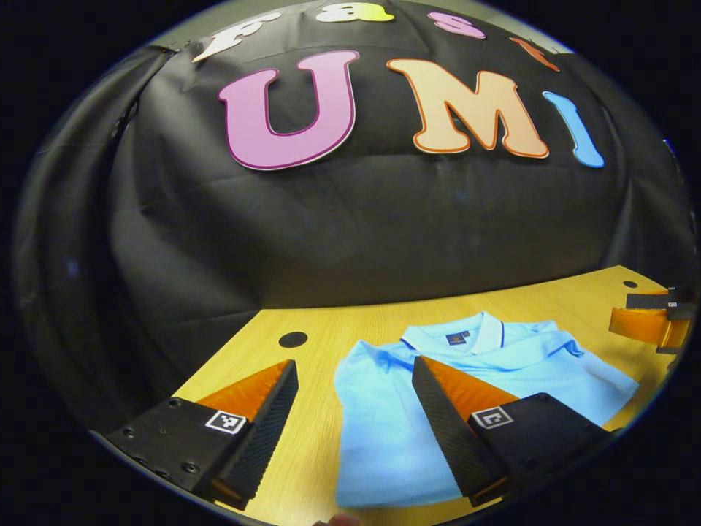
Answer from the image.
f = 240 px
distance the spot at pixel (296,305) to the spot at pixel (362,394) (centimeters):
29.4
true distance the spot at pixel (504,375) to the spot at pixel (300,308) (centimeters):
42.1
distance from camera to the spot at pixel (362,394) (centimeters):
23.4
